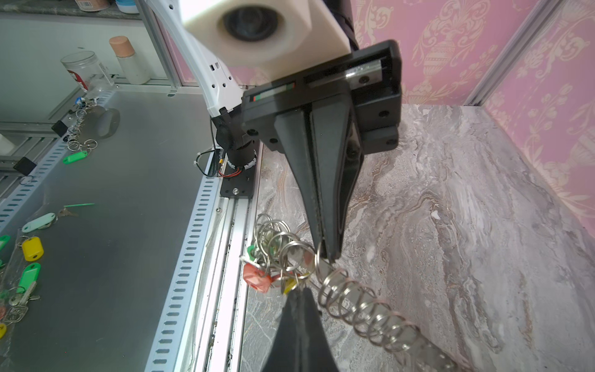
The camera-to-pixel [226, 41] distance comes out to 3 in.
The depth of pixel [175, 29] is 13 in.
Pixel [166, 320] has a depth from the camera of 13 in.
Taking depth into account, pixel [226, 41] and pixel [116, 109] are 28 in apart.
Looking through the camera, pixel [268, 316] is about 13 in away.
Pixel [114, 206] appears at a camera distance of 17 in.
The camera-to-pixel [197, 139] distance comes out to 21 in.
